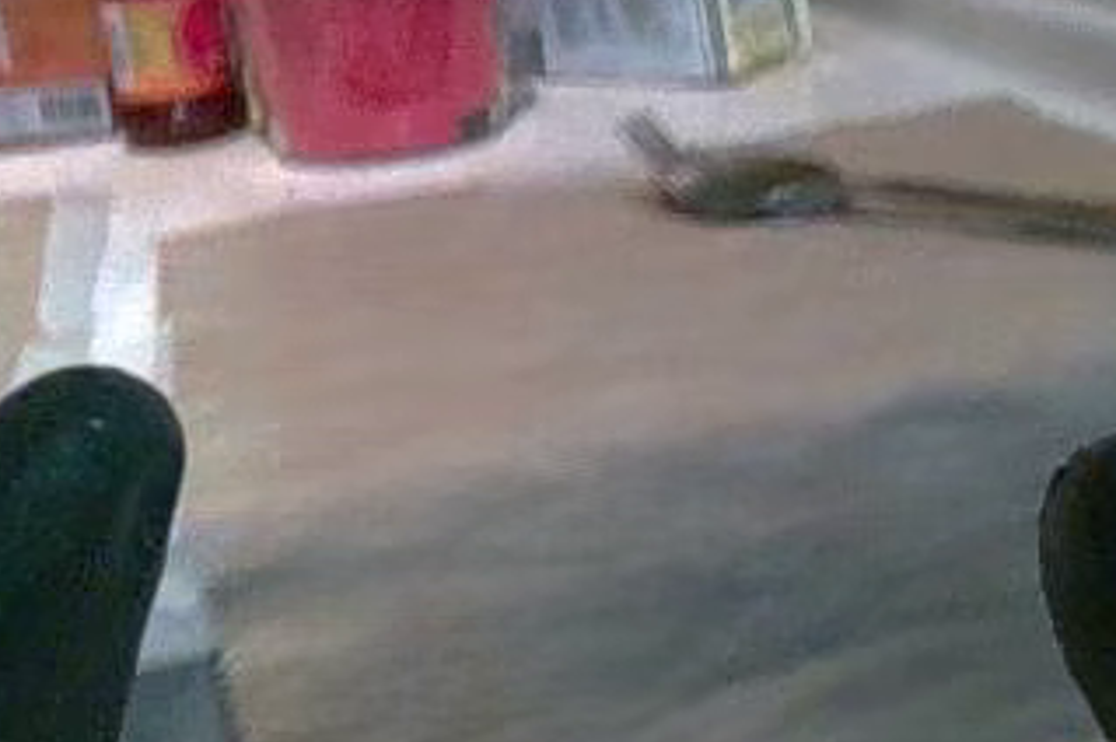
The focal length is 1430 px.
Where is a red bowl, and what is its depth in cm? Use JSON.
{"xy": [376, 40], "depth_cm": 55.9}
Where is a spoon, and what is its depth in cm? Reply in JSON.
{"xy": [928, 201], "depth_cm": 44.4}
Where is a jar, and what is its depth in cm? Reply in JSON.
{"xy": [166, 19], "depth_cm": 63.2}
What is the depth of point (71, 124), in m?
0.688
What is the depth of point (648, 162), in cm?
50.5
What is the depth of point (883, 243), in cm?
42.2
